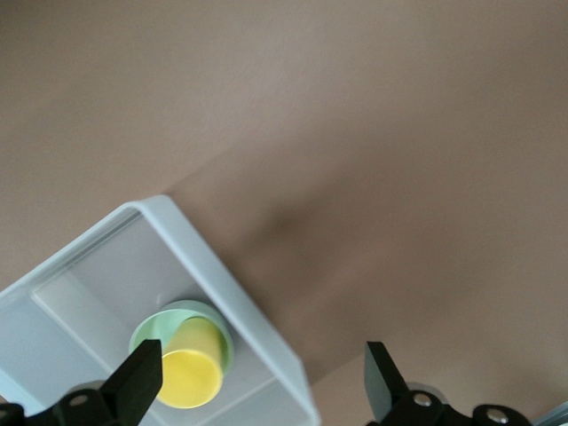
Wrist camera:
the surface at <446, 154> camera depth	413 millimeters
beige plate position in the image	No beige plate visible
